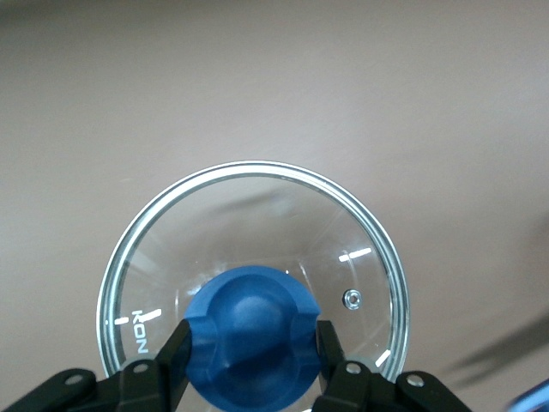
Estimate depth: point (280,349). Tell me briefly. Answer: From where the picture was taken, point (280,349) is about 14.1cm away.
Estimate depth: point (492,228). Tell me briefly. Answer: From where the picture was taken, point (492,228) is about 34.5cm away.
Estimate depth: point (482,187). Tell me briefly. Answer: From where the picture was taken, point (482,187) is about 34.3cm away.
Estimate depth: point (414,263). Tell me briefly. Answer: From where the picture was taken, point (414,263) is about 34.5cm away.
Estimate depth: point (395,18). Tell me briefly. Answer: From where the picture was taken, point (395,18) is about 33.6cm away.
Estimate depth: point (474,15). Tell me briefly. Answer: From where the picture was taken, point (474,15) is about 33.6cm away.
